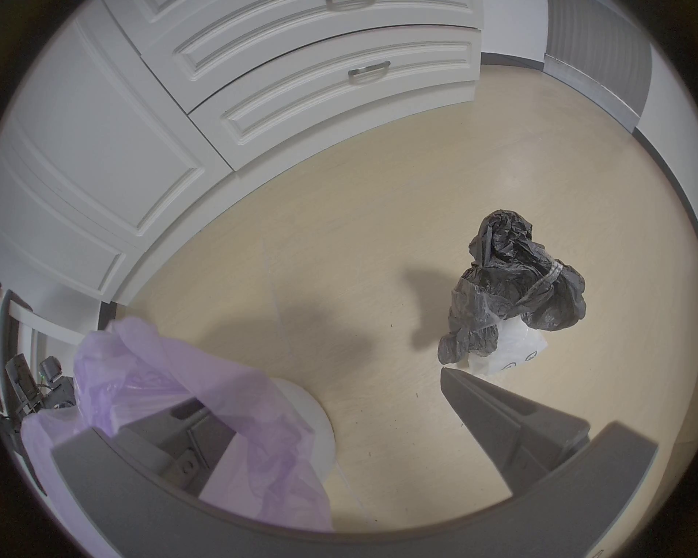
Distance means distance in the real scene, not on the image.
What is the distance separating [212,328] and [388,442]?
38.0 cm

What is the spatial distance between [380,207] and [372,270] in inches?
4.96

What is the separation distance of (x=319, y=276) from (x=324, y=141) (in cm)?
38.2

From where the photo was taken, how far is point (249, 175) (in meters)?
0.426

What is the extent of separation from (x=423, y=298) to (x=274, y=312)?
0.240m

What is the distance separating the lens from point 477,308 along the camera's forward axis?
0.145 metres

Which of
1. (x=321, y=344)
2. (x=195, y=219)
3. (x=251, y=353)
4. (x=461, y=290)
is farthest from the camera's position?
(x=195, y=219)

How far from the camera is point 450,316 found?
0.598ft

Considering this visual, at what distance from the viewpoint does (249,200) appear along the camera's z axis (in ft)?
1.513

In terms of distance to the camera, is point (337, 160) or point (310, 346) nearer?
point (310, 346)

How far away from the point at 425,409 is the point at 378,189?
1.234ft

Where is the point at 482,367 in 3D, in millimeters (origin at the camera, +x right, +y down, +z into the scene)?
(151, 100, 175)

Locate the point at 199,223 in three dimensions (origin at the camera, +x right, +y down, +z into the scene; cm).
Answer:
(-44.4, -16.6, 46.3)

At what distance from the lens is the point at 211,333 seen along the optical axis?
0.330m

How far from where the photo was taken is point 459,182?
12.33 inches

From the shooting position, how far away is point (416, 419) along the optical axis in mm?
200

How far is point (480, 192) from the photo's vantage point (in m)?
0.293

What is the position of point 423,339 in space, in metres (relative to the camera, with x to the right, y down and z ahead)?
(0.098, 0.080, 0.236)

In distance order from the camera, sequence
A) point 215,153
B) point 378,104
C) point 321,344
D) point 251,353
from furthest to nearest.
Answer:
point 378,104 → point 215,153 → point 251,353 → point 321,344

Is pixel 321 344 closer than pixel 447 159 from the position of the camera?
Yes

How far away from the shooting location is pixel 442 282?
0.842ft

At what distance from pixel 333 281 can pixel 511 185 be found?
397 millimetres

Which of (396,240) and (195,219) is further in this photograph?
(195,219)
